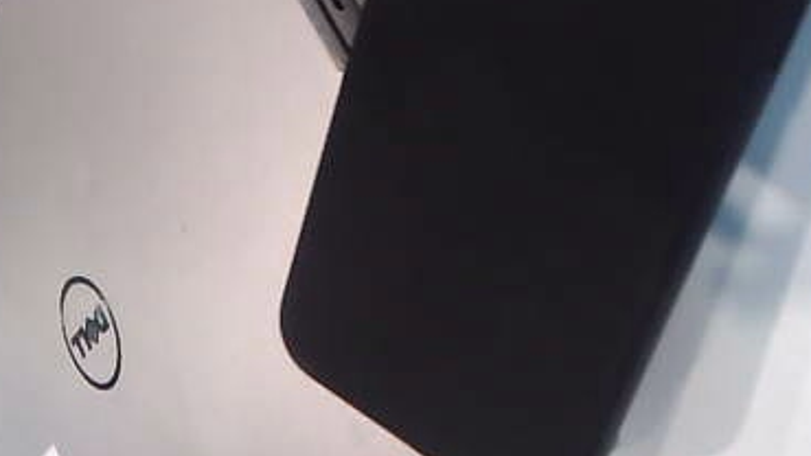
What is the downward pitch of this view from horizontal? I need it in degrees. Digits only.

44

